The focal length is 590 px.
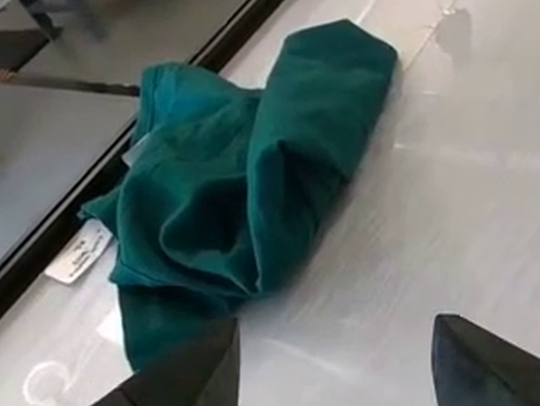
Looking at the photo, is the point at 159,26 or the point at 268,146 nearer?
the point at 268,146

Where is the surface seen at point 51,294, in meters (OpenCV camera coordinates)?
(-0.142, 0.060, 0.386)

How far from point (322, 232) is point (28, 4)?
3803 mm

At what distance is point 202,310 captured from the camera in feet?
0.96

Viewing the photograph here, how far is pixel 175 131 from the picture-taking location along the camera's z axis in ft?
1.14

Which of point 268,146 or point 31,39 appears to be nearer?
point 268,146

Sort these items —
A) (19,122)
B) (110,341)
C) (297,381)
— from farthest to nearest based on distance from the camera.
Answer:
(19,122)
(110,341)
(297,381)

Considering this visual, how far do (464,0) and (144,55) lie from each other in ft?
9.02

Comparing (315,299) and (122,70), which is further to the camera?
(122,70)

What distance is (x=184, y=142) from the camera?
33.6 cm

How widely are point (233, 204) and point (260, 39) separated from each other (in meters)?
0.24

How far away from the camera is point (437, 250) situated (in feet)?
0.89

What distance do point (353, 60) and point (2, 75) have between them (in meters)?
3.87

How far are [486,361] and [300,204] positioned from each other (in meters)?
0.21

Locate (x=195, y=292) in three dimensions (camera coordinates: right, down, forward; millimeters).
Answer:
(-37, 45, 295)

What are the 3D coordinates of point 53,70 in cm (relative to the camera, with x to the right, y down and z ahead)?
(-122.8, -75.0, 344.3)

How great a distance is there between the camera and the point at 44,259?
412 mm

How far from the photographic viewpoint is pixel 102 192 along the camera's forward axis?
432mm

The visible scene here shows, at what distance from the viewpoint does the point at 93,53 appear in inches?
131.26

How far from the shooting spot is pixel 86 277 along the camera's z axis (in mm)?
381

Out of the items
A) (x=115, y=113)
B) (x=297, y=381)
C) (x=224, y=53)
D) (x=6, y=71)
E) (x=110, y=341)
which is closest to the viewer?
(x=297, y=381)

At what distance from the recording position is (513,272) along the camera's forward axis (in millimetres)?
244

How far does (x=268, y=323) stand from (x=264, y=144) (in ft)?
0.28
